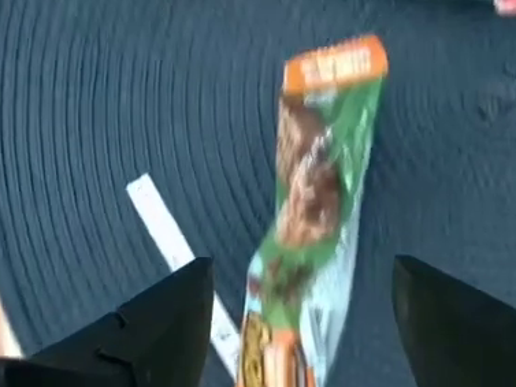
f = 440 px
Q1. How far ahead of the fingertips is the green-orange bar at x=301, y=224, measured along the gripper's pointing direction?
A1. 23 millimeters

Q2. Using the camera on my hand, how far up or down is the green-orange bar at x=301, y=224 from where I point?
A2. up by 4 millimeters

